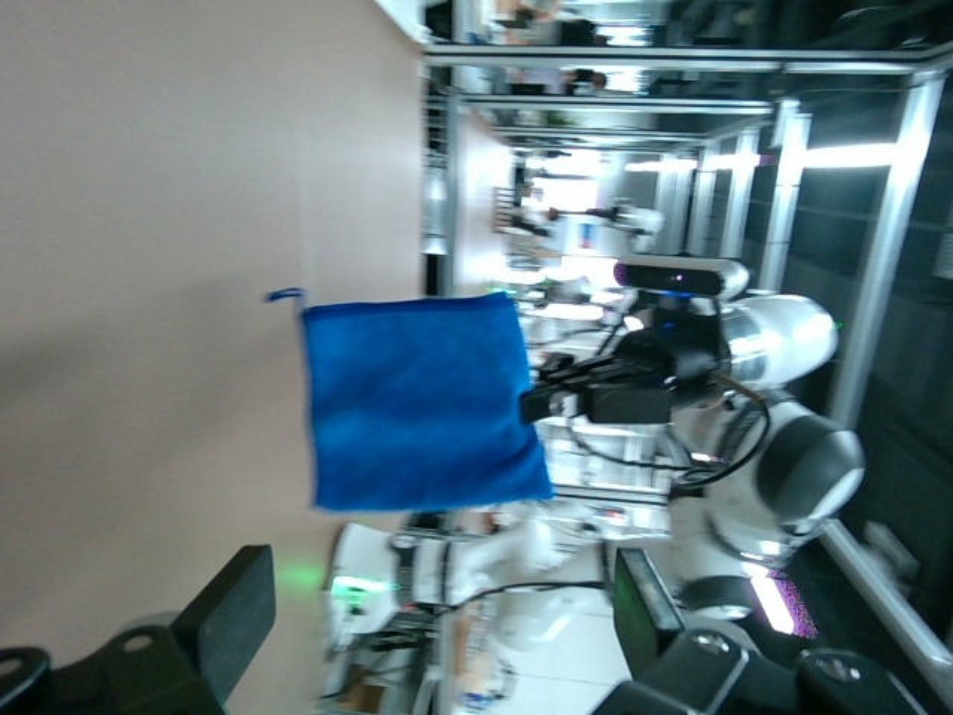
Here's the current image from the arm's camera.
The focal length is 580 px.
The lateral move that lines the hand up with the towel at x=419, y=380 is three centimetres to the left.
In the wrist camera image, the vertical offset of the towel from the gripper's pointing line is three centimetres up.
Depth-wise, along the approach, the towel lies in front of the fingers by twenty-two centimetres.
